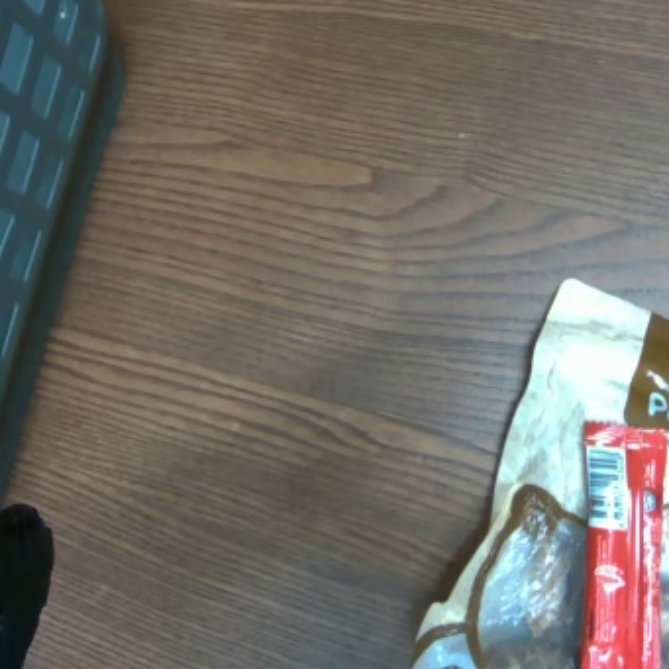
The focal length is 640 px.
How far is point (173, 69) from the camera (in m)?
0.365
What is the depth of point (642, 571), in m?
0.249
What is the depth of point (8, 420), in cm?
31.8
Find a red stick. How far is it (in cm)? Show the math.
Pixel: (626, 452)
Edges: (587, 546), (660, 547)
Apparent size = √((660 − 587)² + (547 − 546)²) = 73 px
Real size ≈ 2.8 cm
Depth = focal length × real size ÷ apparent size = 640 × 2.8 ÷ 73 = 24.5 cm
